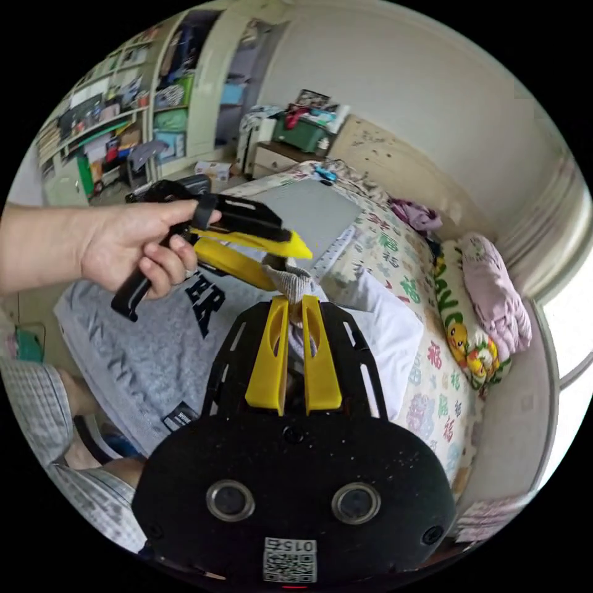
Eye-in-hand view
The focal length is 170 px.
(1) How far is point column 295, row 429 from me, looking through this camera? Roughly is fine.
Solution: 5 cm
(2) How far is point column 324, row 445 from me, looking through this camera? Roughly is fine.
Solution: 4 cm
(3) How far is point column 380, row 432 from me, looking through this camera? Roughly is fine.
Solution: 4 cm
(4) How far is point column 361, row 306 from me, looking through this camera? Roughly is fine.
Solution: 48 cm
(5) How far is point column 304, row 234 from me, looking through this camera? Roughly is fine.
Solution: 73 cm
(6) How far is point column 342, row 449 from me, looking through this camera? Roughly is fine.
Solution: 4 cm
